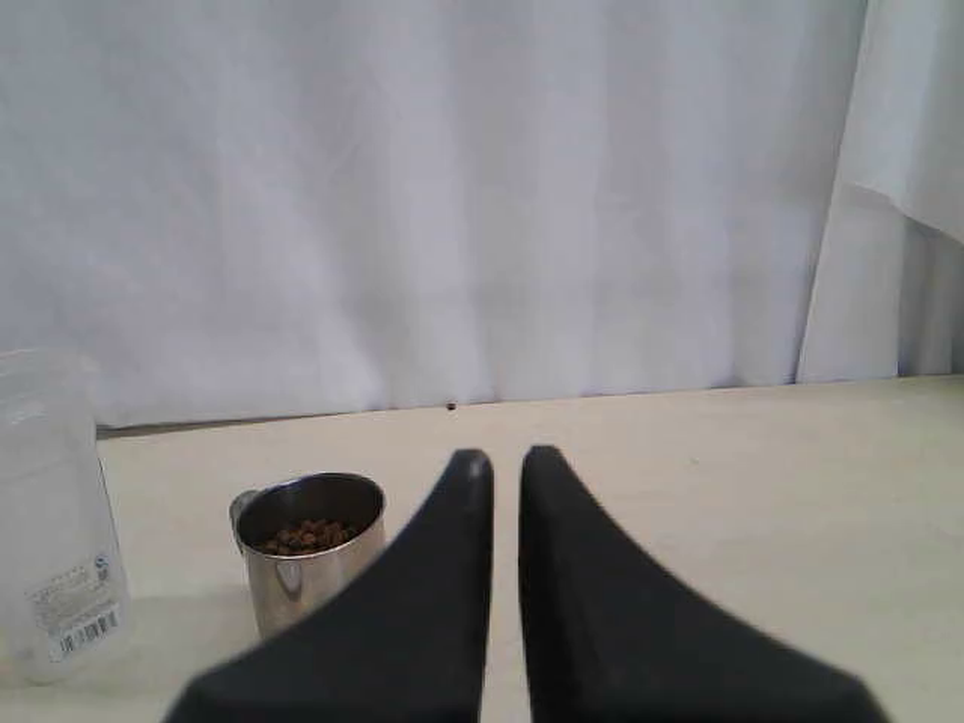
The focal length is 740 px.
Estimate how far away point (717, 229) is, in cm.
69.6
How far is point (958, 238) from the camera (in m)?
0.675
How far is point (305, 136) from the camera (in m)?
0.634
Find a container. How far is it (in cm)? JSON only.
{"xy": [53, 512], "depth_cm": 39.1}
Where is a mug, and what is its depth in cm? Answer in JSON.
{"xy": [309, 564], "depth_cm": 38.2}
